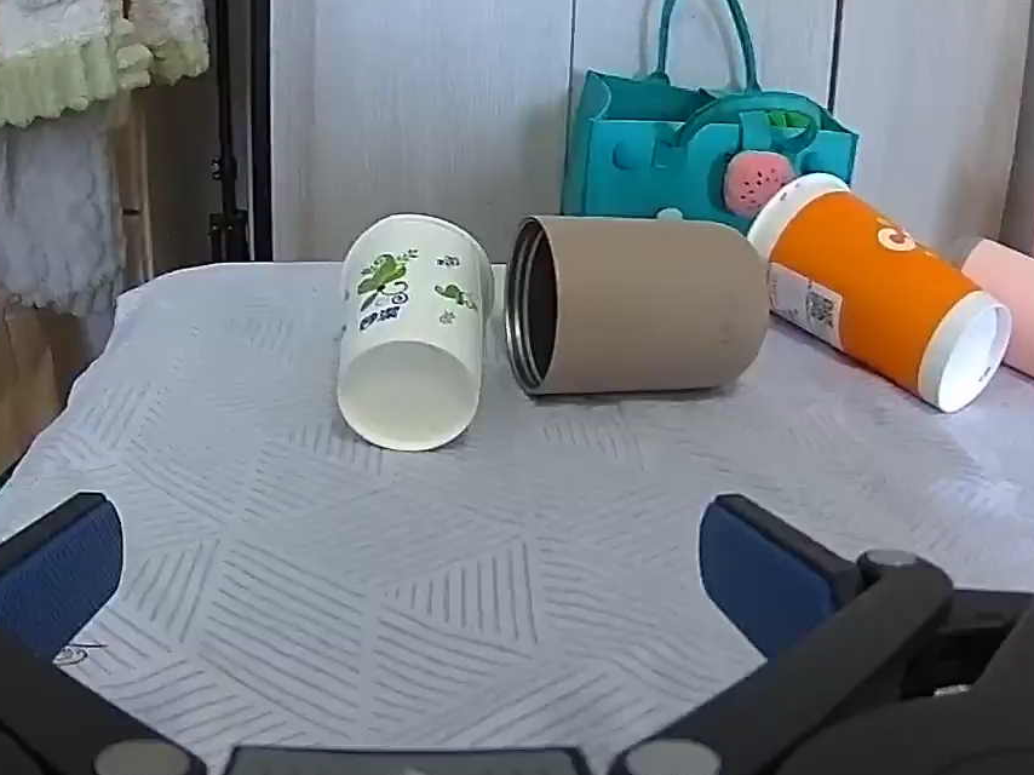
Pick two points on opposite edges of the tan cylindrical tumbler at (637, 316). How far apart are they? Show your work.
Actual size ≈ 7.2 cm
Edge pixels: (634, 219), (640, 391)
Size in pixels = √((640 - 634)² + (391 - 219)²) = 172 px
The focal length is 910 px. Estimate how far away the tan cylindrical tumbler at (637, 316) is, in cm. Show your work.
Depth = focal length · actual size / size in pixels = 910 · 7.2 / 172 = 38.1 cm
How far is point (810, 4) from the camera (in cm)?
99.6
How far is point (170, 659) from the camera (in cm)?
23.0
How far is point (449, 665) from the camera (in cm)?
23.6
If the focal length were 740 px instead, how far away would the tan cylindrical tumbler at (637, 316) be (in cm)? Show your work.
Depth = focal length · actual size / size in pixels = 740 · 7.2 / 172 = 31.0 cm
